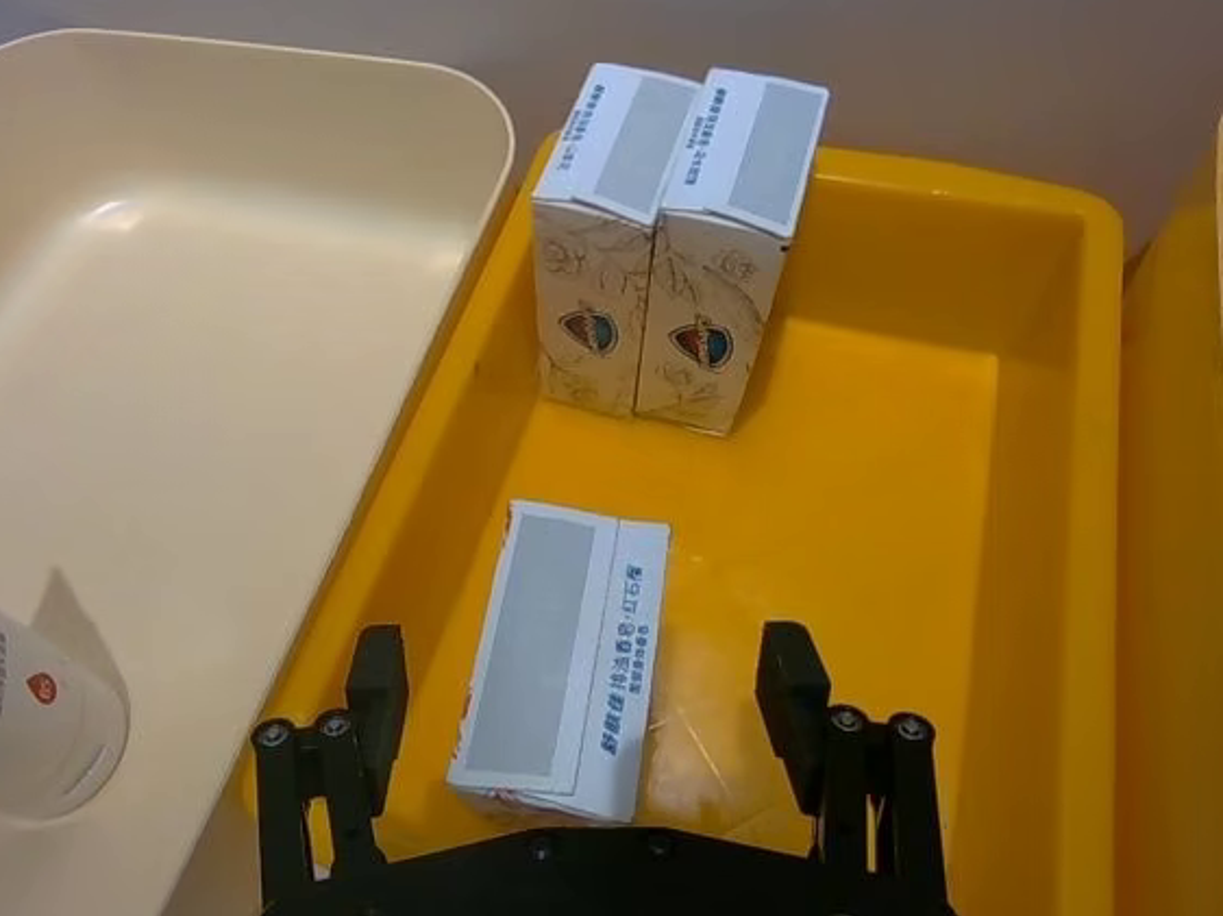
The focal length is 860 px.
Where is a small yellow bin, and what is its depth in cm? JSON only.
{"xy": [965, 460], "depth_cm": 29.0}
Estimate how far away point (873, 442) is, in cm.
29.8
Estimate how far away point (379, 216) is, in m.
0.368
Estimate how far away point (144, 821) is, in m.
0.262
